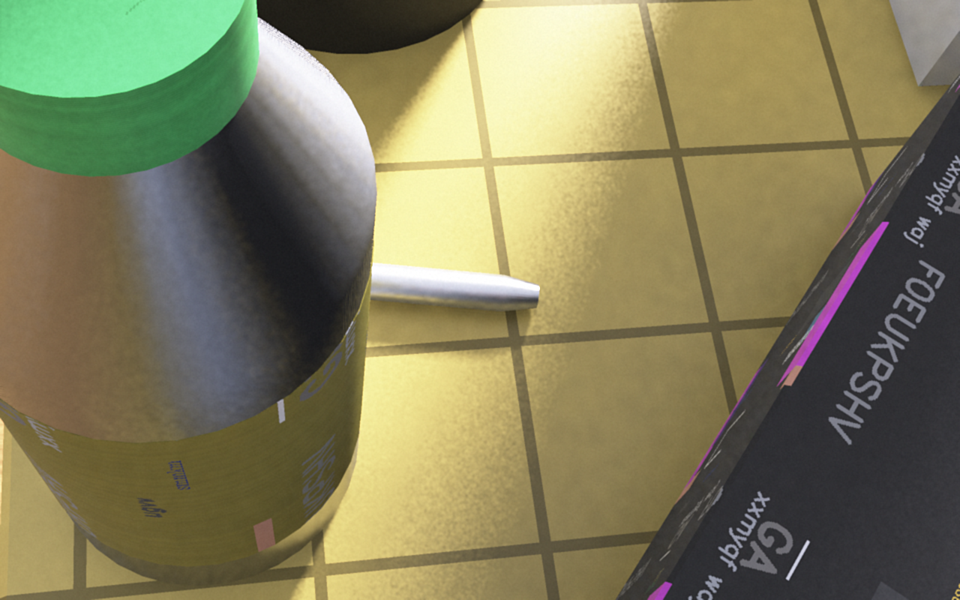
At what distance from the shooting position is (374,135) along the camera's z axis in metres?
0.26

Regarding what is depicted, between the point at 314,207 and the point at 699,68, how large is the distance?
16.2 centimetres

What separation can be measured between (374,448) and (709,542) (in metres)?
0.08

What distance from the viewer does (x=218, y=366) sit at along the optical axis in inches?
5.33

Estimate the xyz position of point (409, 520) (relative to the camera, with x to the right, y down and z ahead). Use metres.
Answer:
(-0.013, 0.040, 0.226)

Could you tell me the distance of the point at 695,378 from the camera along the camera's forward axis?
24.5 cm

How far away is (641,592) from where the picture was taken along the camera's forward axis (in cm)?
18.4

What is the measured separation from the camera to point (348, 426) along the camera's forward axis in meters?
0.19

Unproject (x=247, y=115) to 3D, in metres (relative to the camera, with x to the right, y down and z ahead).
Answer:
(-0.024, -0.019, 0.126)

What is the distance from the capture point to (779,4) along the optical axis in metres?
0.29

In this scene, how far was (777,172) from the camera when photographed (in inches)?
10.54

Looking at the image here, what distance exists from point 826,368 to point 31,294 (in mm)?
109

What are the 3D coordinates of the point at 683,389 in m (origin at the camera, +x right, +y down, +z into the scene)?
(0.040, 0.018, 0.243)

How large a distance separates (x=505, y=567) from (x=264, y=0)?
0.414 ft

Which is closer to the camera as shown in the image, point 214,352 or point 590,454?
point 214,352

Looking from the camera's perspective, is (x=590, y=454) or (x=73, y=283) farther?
(x=590, y=454)

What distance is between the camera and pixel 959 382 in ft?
0.58

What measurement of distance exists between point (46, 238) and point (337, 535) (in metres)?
0.11

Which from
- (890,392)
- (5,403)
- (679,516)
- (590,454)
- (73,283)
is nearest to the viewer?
(73,283)

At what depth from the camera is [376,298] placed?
0.24m

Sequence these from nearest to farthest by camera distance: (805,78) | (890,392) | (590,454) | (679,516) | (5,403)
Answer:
(5,403), (890,392), (679,516), (590,454), (805,78)

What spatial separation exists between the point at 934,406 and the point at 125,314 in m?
0.11
